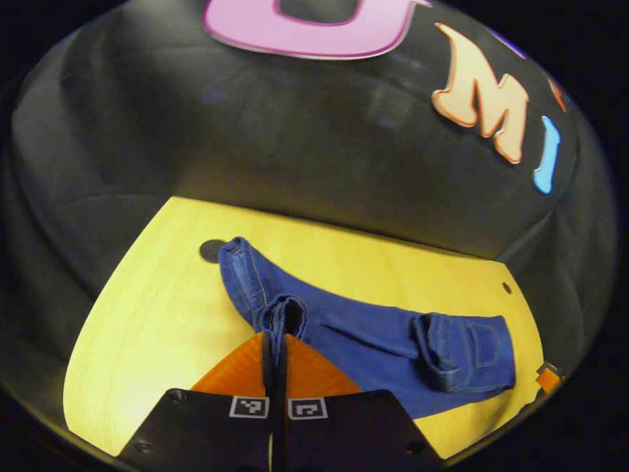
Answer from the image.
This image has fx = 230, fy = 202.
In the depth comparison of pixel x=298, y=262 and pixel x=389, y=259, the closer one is pixel x=298, y=262.
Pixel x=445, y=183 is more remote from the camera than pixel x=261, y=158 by 6.5 centimetres.
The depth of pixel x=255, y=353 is 10.5 centimetres.
